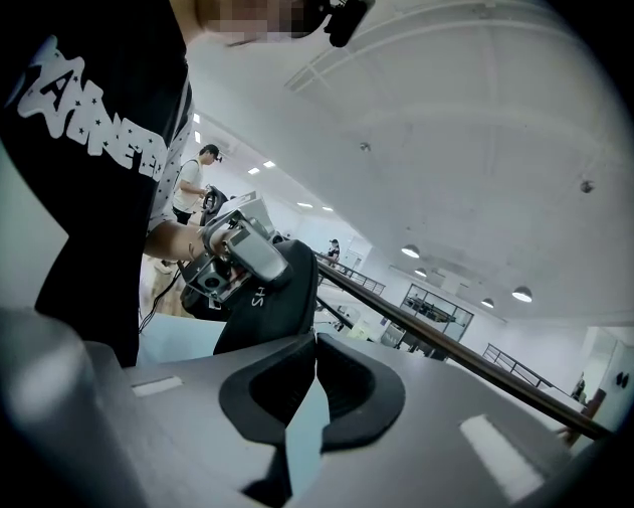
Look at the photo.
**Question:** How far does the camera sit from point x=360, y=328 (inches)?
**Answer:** 18.8 inches

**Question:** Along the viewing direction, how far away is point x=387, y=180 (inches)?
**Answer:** 127.0 inches

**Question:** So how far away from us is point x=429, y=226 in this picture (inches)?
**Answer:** 152.0 inches

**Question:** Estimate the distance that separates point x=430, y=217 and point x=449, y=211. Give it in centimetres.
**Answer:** 59.4 centimetres

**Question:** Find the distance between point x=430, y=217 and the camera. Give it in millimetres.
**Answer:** 3529 millimetres

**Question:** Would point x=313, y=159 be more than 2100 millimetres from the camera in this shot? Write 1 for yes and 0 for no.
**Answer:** 1

